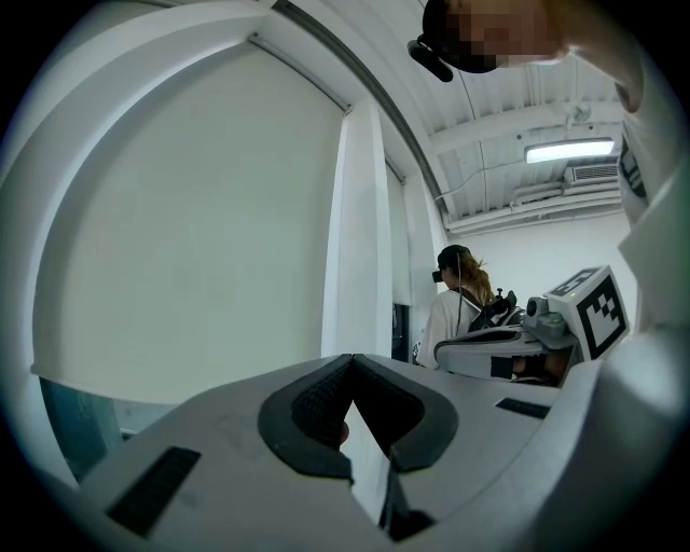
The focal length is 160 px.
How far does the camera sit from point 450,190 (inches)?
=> Depth: 63.5 in.
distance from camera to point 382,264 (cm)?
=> Approximately 46.6 cm.
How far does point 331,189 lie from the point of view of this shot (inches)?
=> I'd estimate 24.0 in.
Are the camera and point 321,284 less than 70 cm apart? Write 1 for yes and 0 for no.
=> 1
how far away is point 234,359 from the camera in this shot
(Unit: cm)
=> Point 234,359 sits about 30.0 cm away.
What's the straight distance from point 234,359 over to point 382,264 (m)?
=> Approximately 0.450 m.
